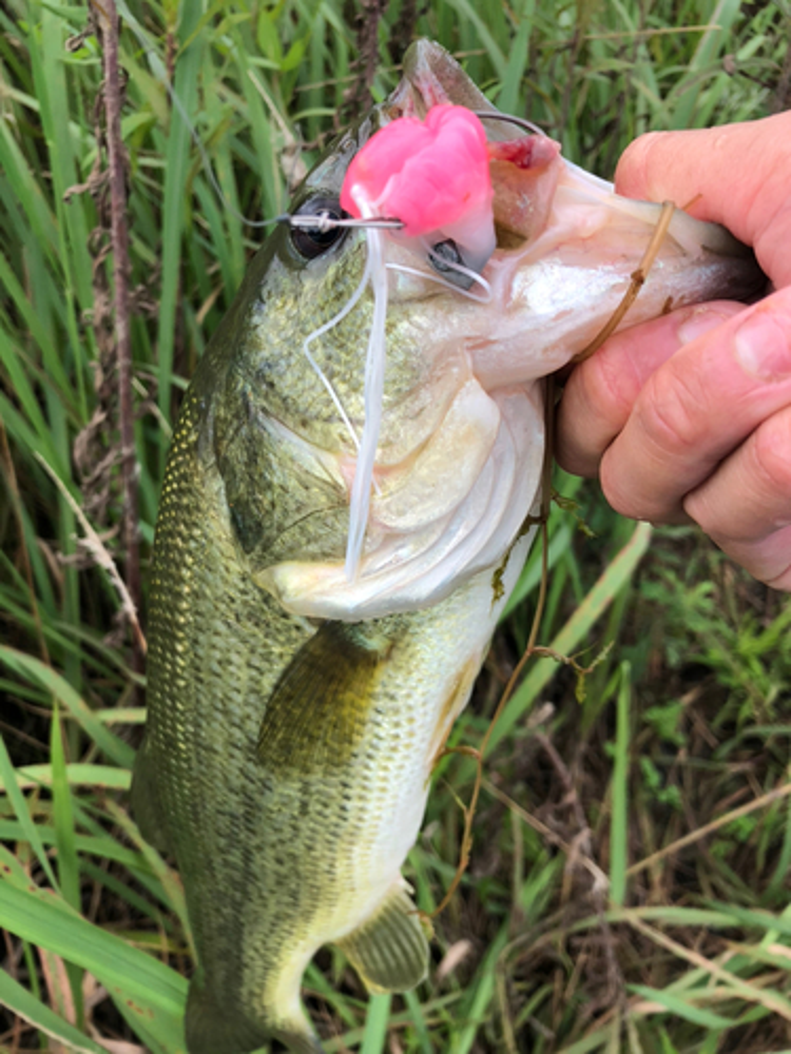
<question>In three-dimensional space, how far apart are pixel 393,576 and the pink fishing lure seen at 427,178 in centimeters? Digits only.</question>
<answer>9.1</answer>
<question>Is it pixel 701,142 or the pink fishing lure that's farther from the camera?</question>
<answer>pixel 701,142</answer>
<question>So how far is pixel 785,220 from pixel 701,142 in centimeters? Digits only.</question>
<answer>3.9</answer>
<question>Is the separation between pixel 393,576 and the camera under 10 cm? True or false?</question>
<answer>False.</answer>
